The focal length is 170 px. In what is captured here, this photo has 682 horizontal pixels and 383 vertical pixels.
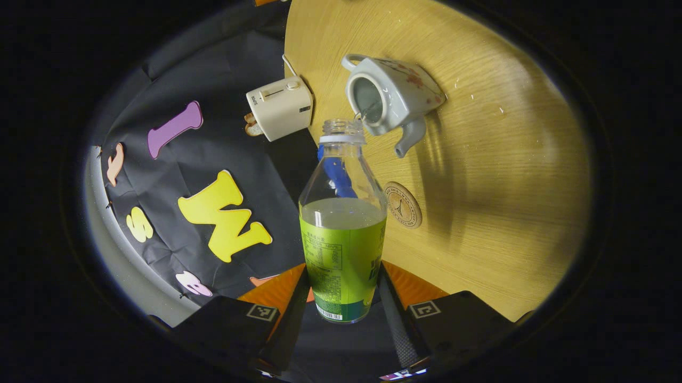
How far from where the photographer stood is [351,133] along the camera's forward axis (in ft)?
0.328

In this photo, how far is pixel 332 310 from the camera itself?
0.112 m

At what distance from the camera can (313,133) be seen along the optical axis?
56.6 centimetres

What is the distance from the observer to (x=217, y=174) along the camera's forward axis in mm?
465

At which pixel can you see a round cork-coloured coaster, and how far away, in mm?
[403,205], 332 mm

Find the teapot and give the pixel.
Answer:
(391, 98)

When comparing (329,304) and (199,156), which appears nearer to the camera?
(329,304)

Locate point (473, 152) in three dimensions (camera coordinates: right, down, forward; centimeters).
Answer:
(14.9, -5.3, 14.0)

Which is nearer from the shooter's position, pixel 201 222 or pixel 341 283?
pixel 341 283

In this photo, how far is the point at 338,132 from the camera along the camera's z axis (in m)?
0.099

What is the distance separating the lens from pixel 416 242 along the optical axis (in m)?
0.359

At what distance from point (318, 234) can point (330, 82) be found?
0.377 m

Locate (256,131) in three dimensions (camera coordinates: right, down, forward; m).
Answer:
(-0.274, -0.231, 0.466)

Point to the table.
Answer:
[506,175]

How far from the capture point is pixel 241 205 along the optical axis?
19.92 inches

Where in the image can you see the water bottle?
(342, 229)

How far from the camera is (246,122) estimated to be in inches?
18.55

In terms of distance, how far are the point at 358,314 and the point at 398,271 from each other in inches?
2.52

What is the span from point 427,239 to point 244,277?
70.7 centimetres

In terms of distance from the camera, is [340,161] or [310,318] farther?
[310,318]

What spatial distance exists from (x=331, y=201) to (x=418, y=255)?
1.268 ft
